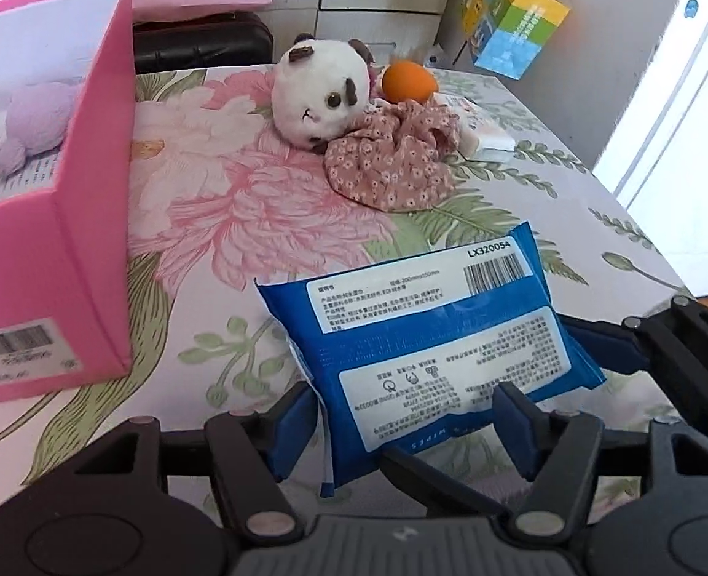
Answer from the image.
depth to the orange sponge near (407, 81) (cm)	36.4
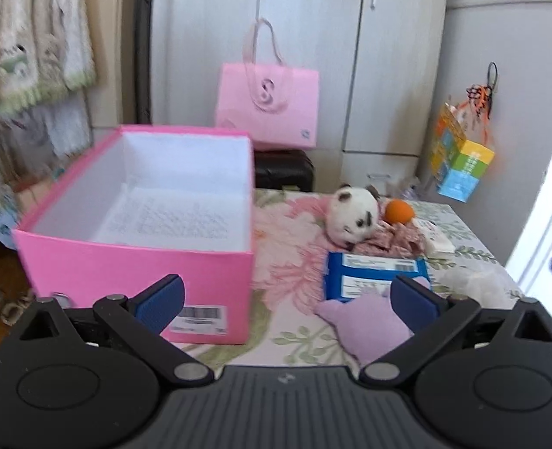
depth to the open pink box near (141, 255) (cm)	21.6
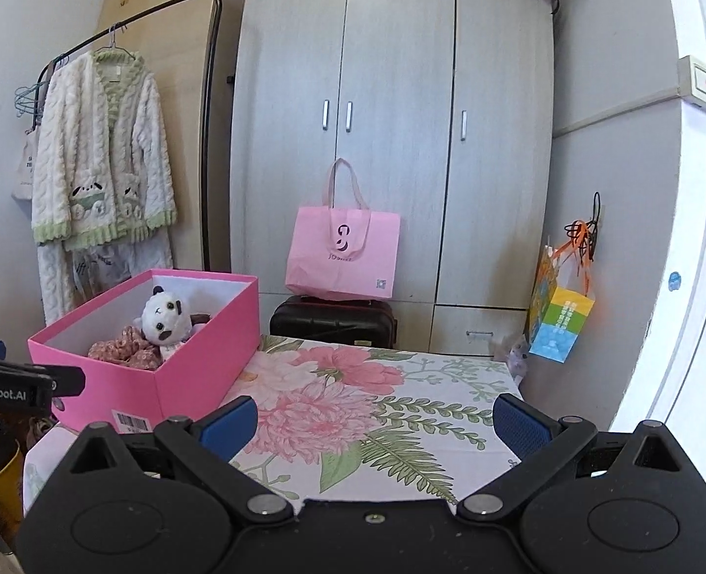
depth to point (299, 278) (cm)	106.1
